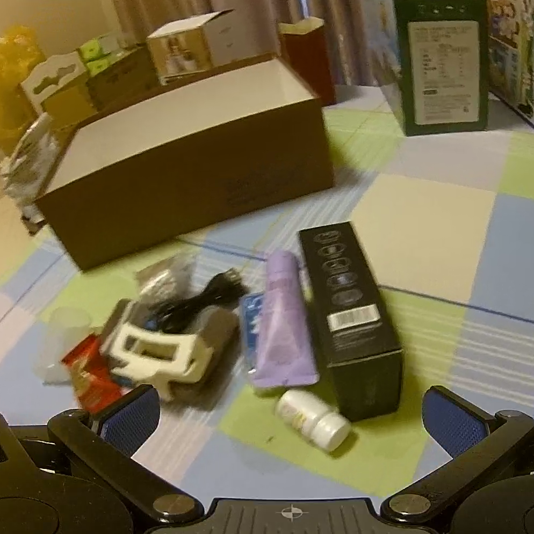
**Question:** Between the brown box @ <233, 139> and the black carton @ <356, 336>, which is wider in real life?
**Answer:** the brown box

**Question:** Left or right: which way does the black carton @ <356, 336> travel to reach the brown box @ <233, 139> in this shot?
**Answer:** left

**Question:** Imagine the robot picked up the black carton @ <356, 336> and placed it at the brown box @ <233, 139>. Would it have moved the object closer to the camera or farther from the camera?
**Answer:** farther

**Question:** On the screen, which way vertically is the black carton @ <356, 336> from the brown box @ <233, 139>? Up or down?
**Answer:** down

